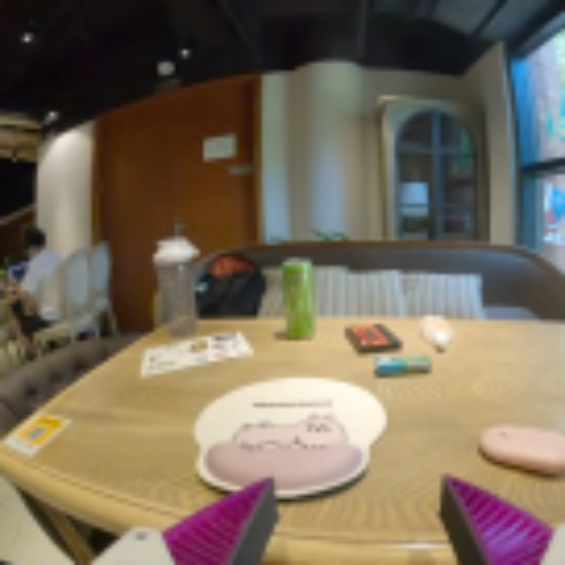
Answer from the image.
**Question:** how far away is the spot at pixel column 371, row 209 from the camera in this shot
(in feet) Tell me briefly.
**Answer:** 10.0 feet.

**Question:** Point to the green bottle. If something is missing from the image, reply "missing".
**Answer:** column 297, row 297

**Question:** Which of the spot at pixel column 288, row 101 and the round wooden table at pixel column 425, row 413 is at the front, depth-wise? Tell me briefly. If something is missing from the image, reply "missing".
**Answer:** That would be the round wooden table at pixel column 425, row 413.

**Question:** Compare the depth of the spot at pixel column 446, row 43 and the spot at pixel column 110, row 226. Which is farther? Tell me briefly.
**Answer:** The spot at pixel column 110, row 226 is the more distant one.

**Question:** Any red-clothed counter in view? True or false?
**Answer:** False

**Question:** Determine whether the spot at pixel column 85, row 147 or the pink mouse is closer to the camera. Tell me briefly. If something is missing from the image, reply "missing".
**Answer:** The pink mouse, I think.

